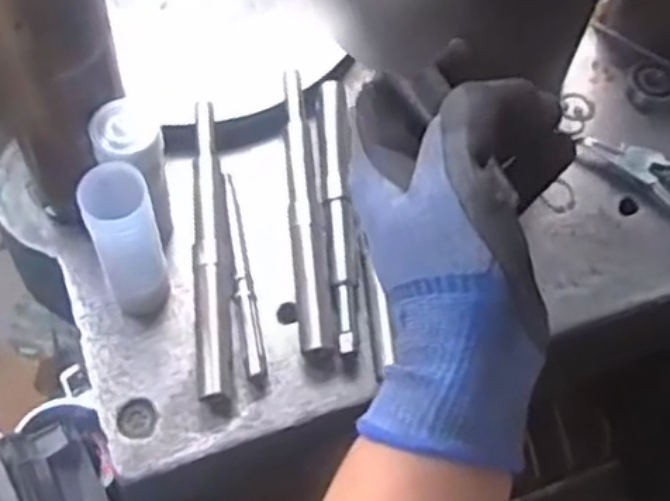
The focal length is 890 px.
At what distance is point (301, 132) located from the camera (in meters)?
0.542

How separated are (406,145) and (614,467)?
64.1 cm

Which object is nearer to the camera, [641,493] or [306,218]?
[306,218]

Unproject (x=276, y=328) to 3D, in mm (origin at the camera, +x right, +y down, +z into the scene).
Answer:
(-33, 44, 509)

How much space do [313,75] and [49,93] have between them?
0.621ft

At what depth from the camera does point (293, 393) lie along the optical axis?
494 millimetres

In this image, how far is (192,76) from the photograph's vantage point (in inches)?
22.31

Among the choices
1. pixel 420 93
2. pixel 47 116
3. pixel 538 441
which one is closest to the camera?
pixel 420 93

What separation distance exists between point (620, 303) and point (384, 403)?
0.779 ft

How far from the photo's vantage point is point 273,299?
1.697 ft

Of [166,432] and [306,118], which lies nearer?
[166,432]

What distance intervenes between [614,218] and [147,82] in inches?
12.00

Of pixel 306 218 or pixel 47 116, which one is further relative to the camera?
pixel 306 218

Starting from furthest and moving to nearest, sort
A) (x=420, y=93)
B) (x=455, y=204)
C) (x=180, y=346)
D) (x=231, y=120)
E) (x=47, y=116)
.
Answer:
(x=231, y=120) → (x=180, y=346) → (x=47, y=116) → (x=420, y=93) → (x=455, y=204)

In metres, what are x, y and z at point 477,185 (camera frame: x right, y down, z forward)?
(0.054, -0.025, 0.337)

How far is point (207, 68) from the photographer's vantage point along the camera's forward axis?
0.572m

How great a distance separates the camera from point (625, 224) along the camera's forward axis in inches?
22.02

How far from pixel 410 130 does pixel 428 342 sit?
93 millimetres

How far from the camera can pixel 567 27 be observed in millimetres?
534

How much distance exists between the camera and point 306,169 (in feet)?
1.743

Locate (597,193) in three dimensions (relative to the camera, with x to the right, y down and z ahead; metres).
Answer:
(0.165, -0.036, 0.567)

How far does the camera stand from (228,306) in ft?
1.647

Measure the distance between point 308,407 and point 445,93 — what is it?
19.7 centimetres
